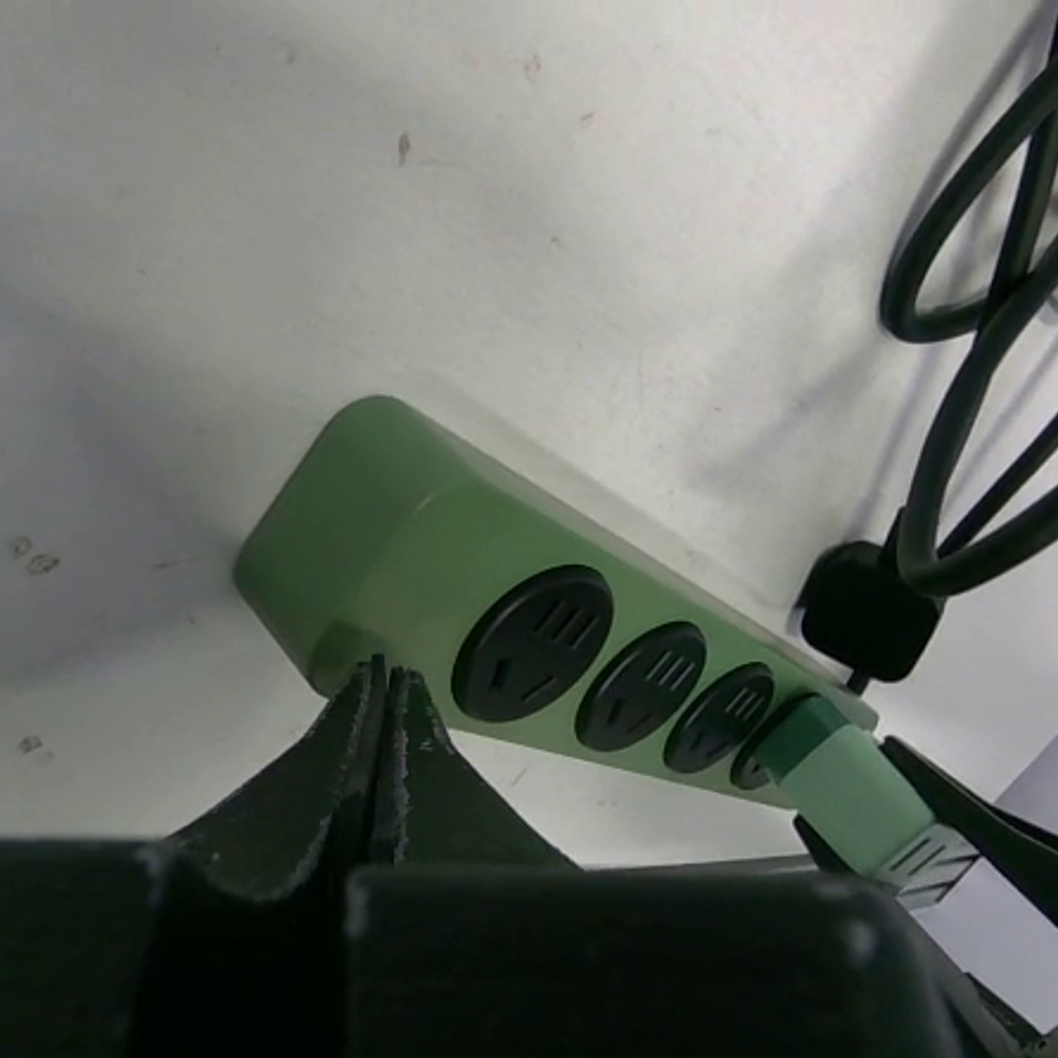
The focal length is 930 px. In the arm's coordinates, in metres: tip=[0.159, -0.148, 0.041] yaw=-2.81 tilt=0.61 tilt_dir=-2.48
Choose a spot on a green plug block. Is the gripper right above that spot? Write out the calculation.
Green plug block: pixel (397, 539)
Spot straight below the gripper: (368, 658)
Offset right in the image ≈ 0.006 m
Offset up in the image ≈ 0.021 m
Image right, in the arm's axes = (cos(yaw), sin(yaw)) = (cos(-2.81), sin(-2.81)) = (-0.946, -0.326)
Image up, in the arm's axes = (-sin(yaw), cos(yaw)) = (0.326, -0.946)
Move = offset right × image right + offset up × image up = 0.006 × (-0.946, -0.326) + 0.021 × (0.326, -0.946) = (0.001, -0.022) m
Goal = tip + move = (0.159, -0.148) + (0.001, -0.022) = (0.160, -0.170) m
Length of the move = √(0.001² + (-0.022)²) = 0.022 m
Lined up (within 0.02 m)? 0.022 ≥ 0.02, so no
